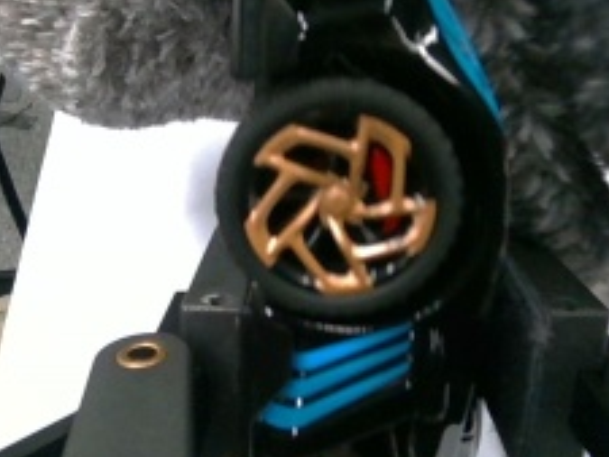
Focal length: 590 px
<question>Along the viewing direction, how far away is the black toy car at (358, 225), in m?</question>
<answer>Approximately 0.069 m.</answer>
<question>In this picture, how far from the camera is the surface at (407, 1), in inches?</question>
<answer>The surface at (407, 1) sits about 2.6 in away.</answer>
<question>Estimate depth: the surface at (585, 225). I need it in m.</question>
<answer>Looks like 0.096 m.</answer>
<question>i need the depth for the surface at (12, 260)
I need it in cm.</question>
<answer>Approximately 101.4 cm.</answer>
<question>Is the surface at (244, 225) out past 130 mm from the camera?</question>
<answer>No</answer>
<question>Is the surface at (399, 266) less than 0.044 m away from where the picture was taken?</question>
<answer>No</answer>
